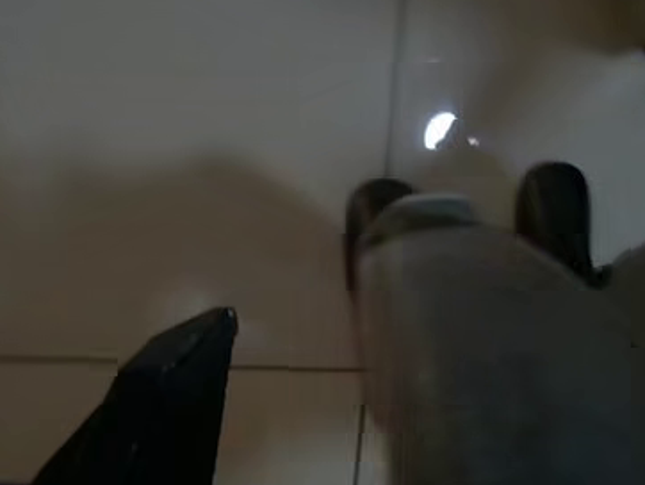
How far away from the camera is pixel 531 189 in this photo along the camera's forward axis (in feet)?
2.025

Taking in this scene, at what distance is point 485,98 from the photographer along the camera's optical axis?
0.612 metres

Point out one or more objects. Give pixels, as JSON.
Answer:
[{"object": "grey canister", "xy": [519, 439]}]

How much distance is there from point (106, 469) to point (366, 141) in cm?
55.9

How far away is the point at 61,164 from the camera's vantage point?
637 millimetres

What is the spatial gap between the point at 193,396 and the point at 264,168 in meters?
0.541

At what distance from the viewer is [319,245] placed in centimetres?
63.7

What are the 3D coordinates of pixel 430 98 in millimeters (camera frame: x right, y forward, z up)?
(93, 616, 122)

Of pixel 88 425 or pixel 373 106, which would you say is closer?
pixel 88 425

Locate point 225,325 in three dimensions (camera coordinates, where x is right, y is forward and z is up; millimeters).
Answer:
(-14, 114, -13)

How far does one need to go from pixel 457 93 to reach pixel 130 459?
0.571 metres

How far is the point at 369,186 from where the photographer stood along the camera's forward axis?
0.631 metres

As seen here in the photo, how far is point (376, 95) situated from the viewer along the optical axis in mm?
617

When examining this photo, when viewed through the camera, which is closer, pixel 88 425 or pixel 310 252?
pixel 88 425

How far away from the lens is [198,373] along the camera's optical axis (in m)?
0.099

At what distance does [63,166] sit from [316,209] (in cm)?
21.2

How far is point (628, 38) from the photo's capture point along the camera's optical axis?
60.7 cm
